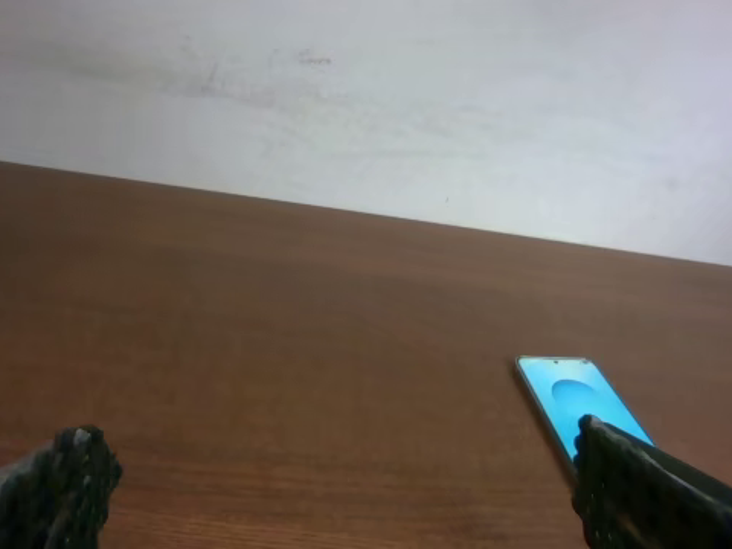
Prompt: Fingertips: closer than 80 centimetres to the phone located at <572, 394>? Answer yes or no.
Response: Yes

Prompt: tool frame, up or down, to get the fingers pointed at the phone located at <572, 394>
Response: Down

